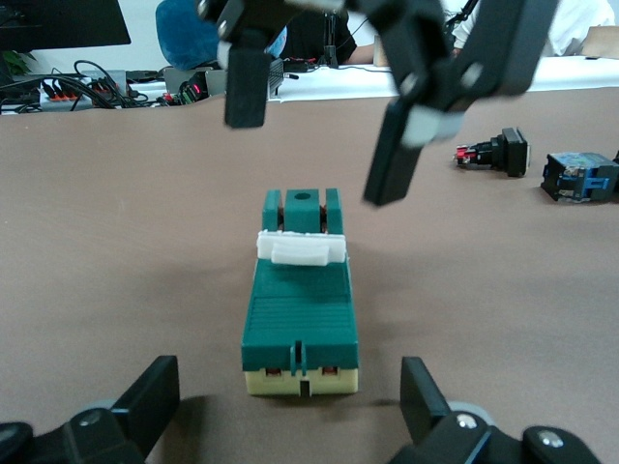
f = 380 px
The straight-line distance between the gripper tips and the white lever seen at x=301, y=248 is 5.8 centimetres.
